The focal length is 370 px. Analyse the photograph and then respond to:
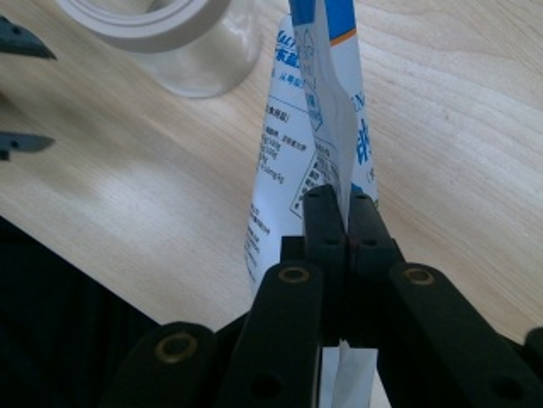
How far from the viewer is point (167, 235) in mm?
245

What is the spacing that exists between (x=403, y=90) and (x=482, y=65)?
0.05m

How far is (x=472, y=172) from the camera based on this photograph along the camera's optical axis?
0.22 metres

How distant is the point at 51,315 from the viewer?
28.9 centimetres

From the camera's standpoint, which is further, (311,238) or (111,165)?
(111,165)

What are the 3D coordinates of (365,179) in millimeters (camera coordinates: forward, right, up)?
(128, 34, 9)

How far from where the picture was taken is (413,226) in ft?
0.75

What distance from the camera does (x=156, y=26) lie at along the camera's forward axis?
14.8 centimetres

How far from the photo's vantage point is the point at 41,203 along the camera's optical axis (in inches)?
9.97

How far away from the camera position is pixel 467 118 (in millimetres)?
223

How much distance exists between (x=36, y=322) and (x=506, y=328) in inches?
13.00

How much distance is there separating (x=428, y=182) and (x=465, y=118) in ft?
0.15

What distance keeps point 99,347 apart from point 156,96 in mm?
195

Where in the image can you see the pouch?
(318, 109)

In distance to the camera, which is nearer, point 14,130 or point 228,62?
point 228,62

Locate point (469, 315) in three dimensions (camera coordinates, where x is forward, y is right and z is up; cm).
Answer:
(5.9, 3.3, -1.9)

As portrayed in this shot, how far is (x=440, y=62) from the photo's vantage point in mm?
224

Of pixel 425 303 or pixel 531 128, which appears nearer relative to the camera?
pixel 425 303
